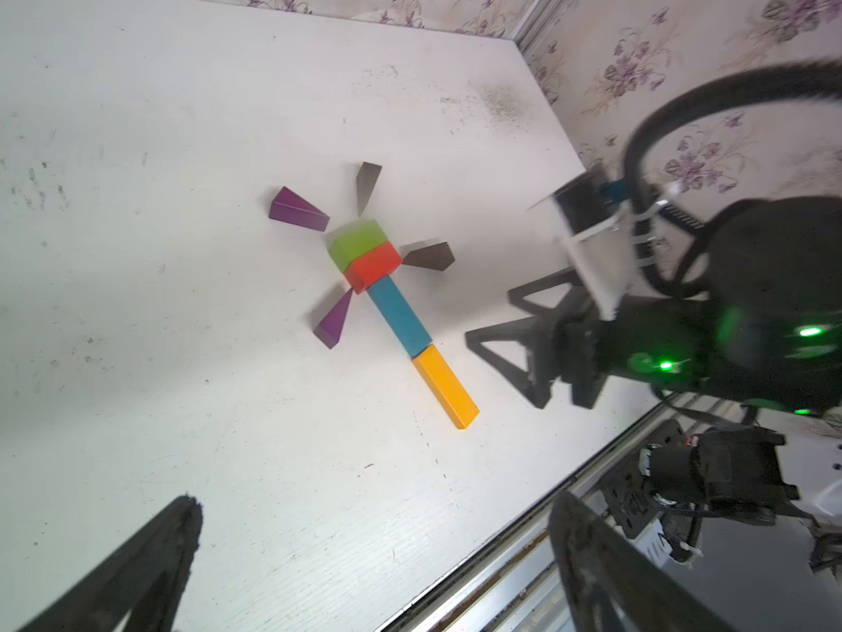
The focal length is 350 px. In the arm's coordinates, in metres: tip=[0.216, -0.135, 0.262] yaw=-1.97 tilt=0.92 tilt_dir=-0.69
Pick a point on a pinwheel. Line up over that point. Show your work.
Pinwheel: pixel (390, 306)
Going straight down, the gripper lands at: (273, 482)
Gap right in the picture ≈ 0.109 m
Gap up in the picture ≈ 0.171 m
Picture right, in the arm's axes = (cos(yaw), sin(yaw)) = (cos(-1.97), sin(-1.97)) = (-0.389, -0.921)
Picture up, in the arm's axes = (-sin(yaw), cos(yaw)) = (0.921, -0.389)
Move = gap right * picture right + gap up * picture up = 0.109 * (-0.389, -0.921) + 0.171 * (0.921, -0.389) = (0.115, -0.167) m
New position = tip + move = (0.216, -0.135) + (0.115, -0.167) = (0.331, -0.302) m
Distance to move = sqrt(0.115^2 + (-0.167)^2) = 0.203 m
Already lined up (within 0.02 m)? 0.203 >= 0.02, so no
